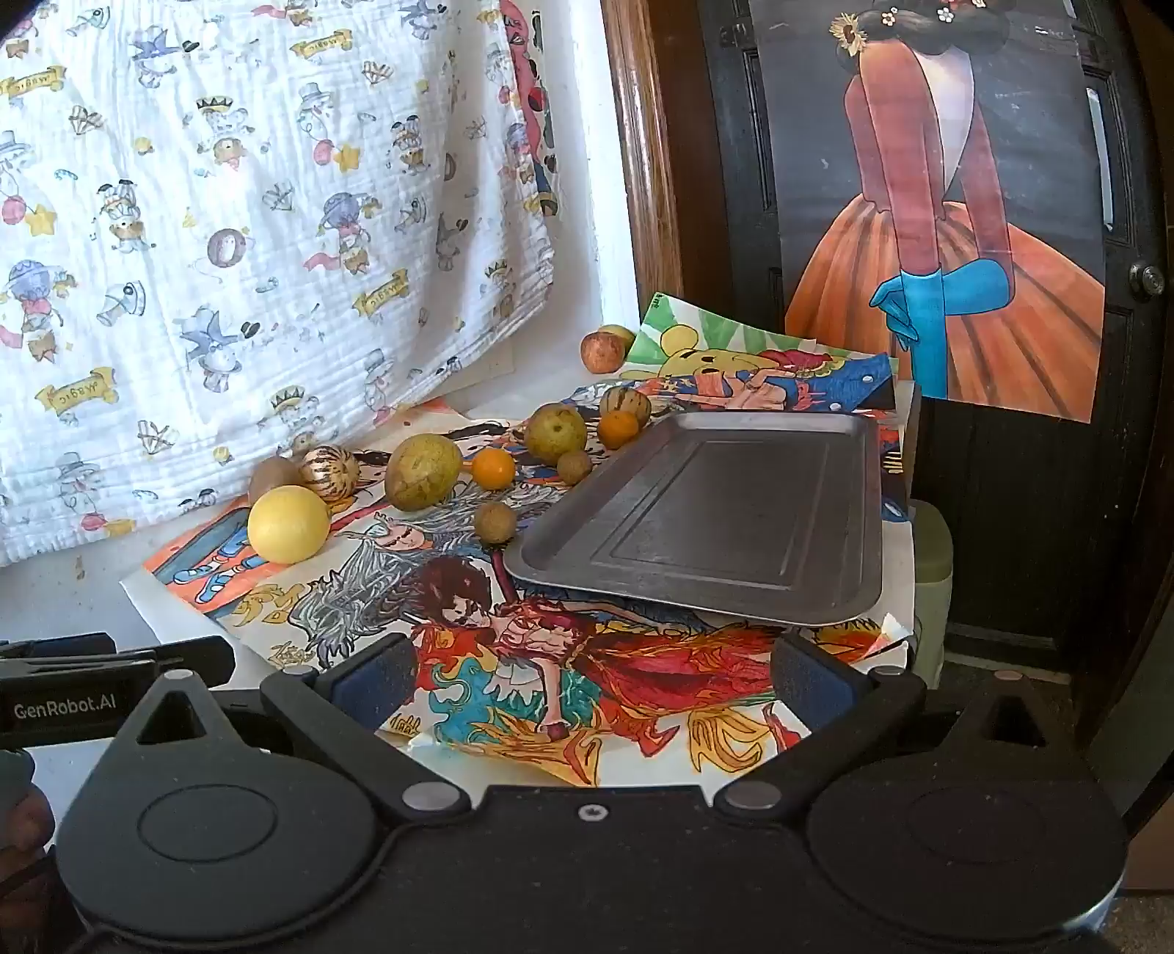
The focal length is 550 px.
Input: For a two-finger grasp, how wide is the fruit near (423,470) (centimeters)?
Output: 5.4
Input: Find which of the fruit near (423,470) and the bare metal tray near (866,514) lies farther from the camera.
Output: fruit
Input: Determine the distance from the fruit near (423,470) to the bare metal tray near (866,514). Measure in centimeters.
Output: 30.3
